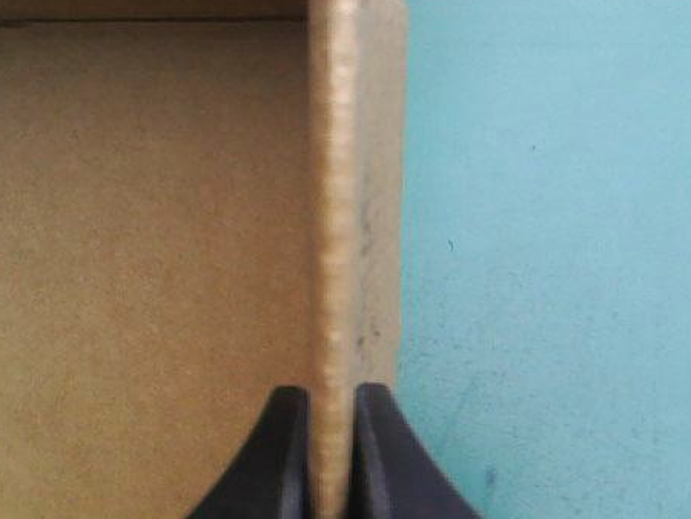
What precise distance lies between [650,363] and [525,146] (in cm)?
15.8

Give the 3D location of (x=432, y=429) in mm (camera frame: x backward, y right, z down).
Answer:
(-446, 50, 98)

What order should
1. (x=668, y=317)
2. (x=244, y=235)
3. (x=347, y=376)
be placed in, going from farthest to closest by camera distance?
(x=668, y=317) → (x=244, y=235) → (x=347, y=376)

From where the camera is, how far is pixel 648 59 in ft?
1.67

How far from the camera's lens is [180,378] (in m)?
0.21

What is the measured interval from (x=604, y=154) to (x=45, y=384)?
1.275 feet

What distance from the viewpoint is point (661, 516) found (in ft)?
1.33

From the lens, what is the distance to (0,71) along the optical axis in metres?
0.20

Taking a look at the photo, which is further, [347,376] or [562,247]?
[562,247]

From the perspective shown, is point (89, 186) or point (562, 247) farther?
point (562, 247)

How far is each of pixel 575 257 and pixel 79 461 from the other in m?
0.34

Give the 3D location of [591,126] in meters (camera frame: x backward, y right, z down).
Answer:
(-0.500, 0.160, -0.087)

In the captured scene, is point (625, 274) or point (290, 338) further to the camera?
point (625, 274)

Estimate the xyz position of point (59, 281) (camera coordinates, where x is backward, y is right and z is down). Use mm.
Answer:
(-205, -78, 6)

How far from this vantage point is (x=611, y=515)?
0.41 m

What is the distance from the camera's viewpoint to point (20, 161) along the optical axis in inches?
7.91

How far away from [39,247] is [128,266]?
0.084 ft

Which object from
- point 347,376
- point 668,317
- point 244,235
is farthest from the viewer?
point 668,317

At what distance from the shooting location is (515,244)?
1.580 feet

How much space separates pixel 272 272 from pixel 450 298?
0.29 meters

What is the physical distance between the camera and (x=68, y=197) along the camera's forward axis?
201 millimetres

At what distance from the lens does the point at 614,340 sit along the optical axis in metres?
0.45

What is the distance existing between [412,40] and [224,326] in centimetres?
40.6
